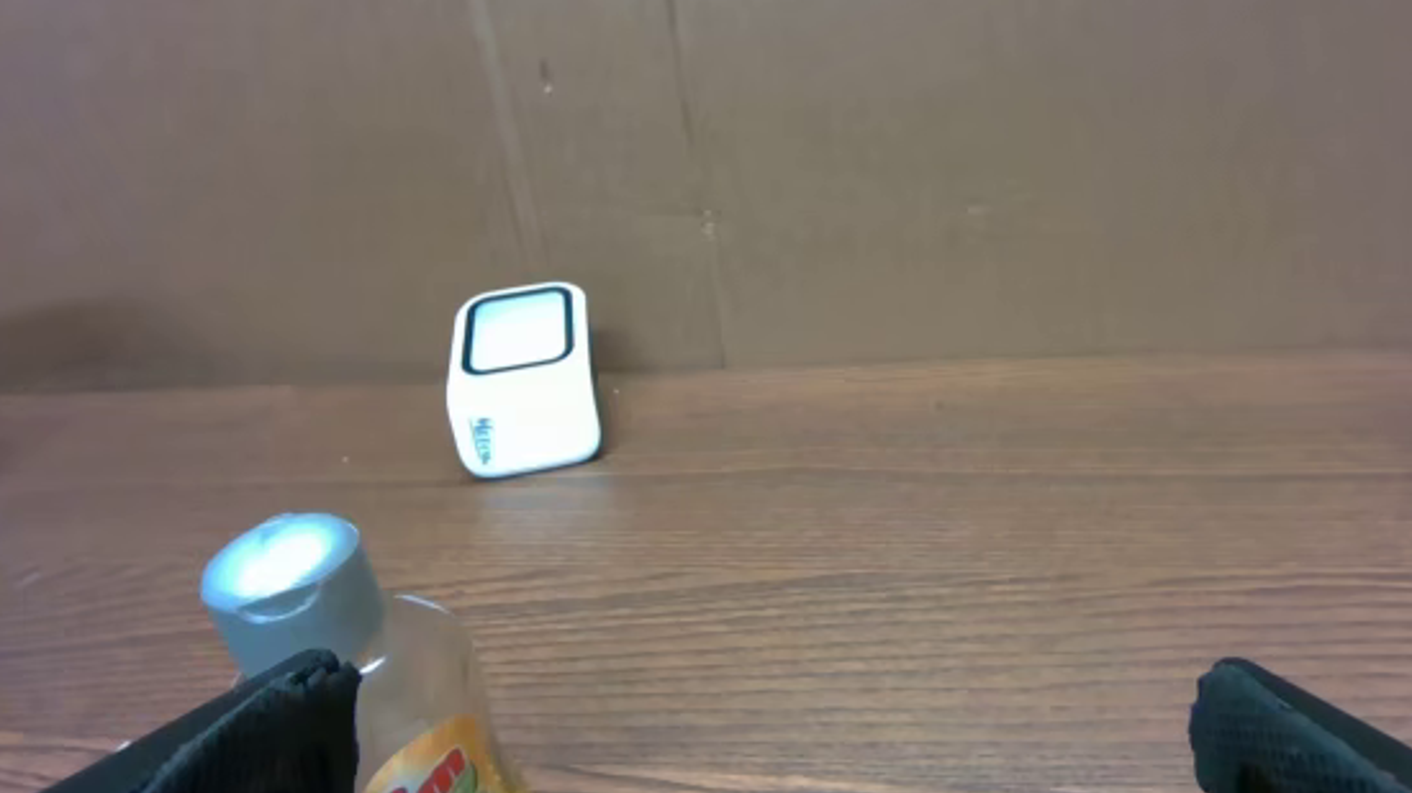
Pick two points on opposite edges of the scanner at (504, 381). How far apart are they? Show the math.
Actual size ~ 8.9 cm
Opposite edges: (447, 389), (592, 371)
Size in pixels = sqrt((592 - 447)**2 + (389 - 371)**2) = 146 px
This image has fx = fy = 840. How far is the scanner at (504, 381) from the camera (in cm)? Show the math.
Depth = focal length * actual size / size in pixels = 840 * 8.9 / 146 = 51.2 cm
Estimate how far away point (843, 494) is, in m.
0.475
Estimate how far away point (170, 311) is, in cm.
73.4
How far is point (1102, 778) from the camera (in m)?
0.290
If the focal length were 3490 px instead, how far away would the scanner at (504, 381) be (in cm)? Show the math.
Depth = focal length * actual size / size in pixels = 3490 * 8.9 / 146 = 212.7 cm
